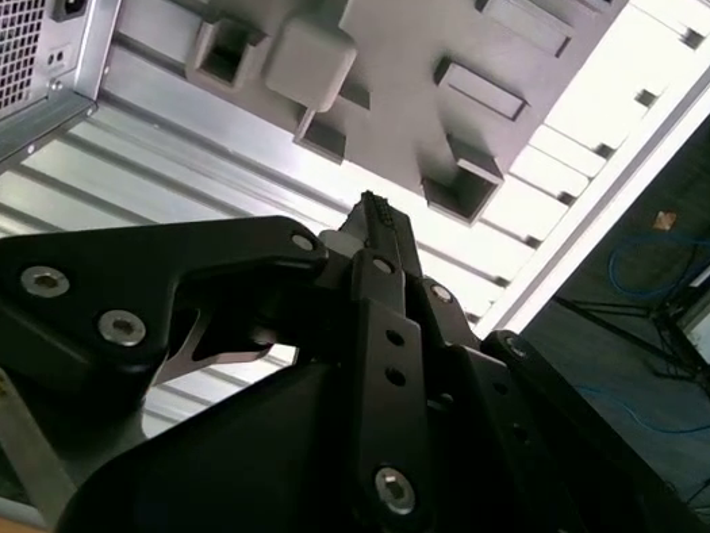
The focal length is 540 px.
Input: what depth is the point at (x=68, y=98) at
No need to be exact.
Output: roughly 32 centimeters
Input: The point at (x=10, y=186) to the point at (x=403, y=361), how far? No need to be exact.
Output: roughly 40 centimeters
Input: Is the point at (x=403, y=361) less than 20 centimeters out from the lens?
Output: yes
